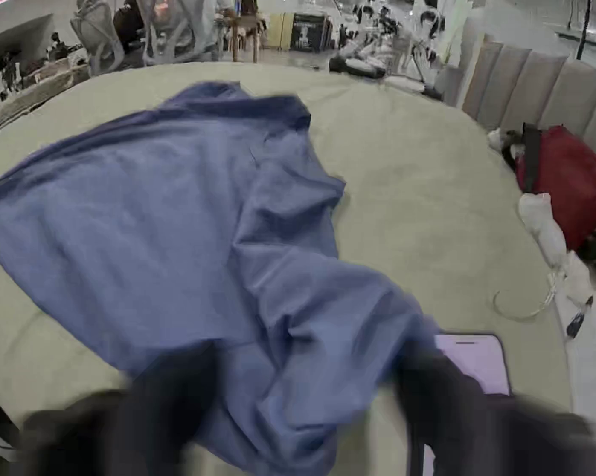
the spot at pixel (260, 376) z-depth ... 11 centimetres
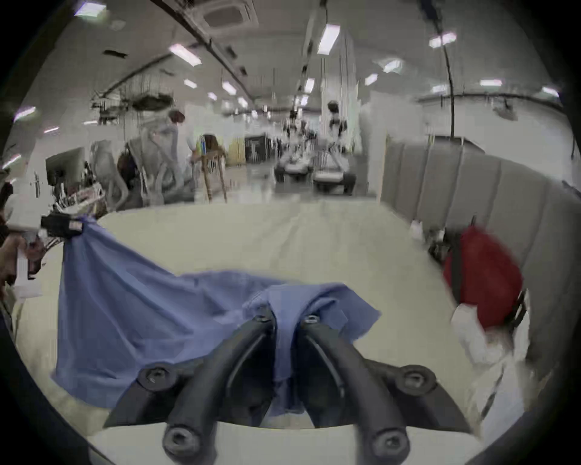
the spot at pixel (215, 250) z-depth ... 49 centimetres
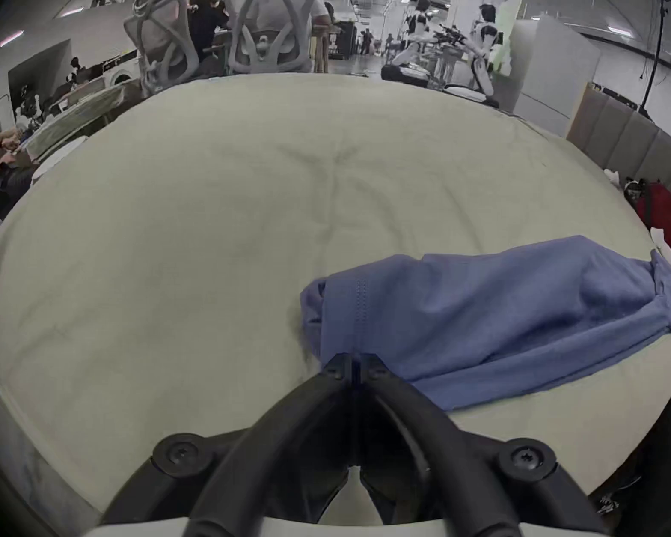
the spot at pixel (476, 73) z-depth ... 190 centimetres
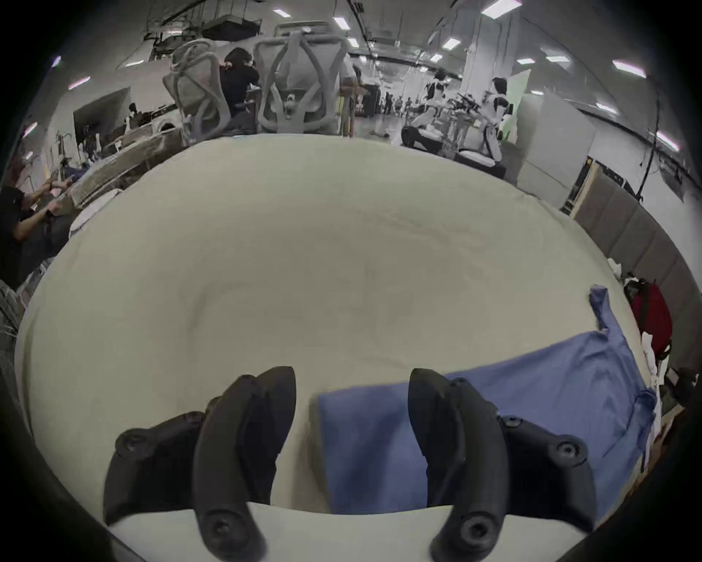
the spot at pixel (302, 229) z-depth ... 24 centimetres
